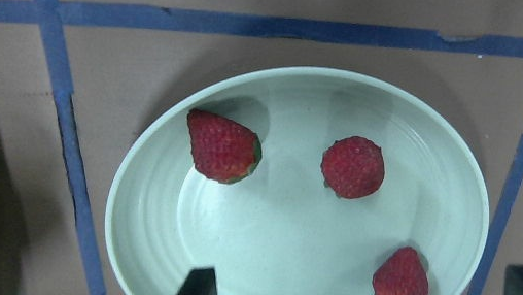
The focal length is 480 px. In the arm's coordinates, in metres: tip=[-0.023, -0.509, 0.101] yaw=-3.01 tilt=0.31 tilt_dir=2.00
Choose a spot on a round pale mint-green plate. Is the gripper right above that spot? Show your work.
Round pale mint-green plate: at (294, 251)
Spot straight below the gripper: (335, 156)
Error right in the picture: about -0.023 m
Error up in the picture: about -0.068 m
Picture right, in the arm's axes = (cos(yaw), sin(yaw)) = (cos(-3.01), sin(-3.01)) = (-0.991, -0.131)
Picture up, in the arm's axes = (-sin(yaw), cos(yaw)) = (0.131, -0.991)
Move = error right * picture right + error up * picture up = -0.023 * (-0.991, -0.131) + (-0.068) * (0.131, -0.991) = (0.014, 0.070) m
Target = tip + move = (-0.023, -0.509) + (0.014, 0.070) = (-0.009, -0.439) m
Distance to move = sqrt(0.014^2 + 0.070^2) = 0.071 m
Lined up (within 0.02 m)? 0.071 >= 0.02, so no
